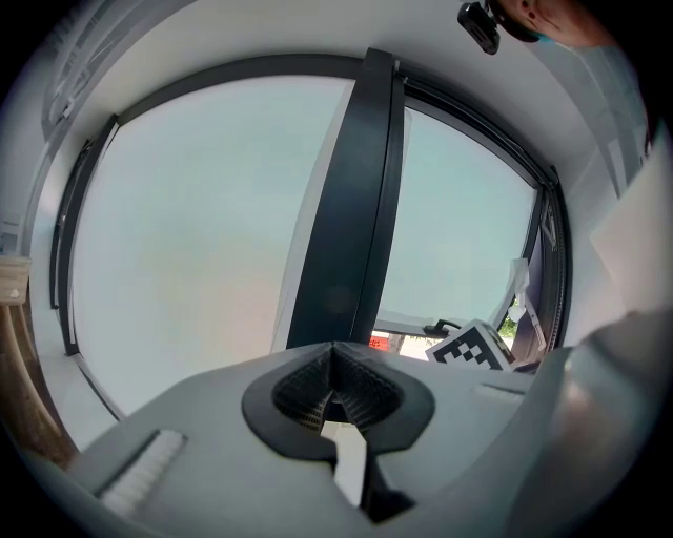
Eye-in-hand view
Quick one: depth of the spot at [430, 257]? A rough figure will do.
approximately 50 cm
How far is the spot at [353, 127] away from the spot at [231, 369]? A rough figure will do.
approximately 32 cm
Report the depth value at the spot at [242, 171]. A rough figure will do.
approximately 34 cm
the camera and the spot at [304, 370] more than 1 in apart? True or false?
true
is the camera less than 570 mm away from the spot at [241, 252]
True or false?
true
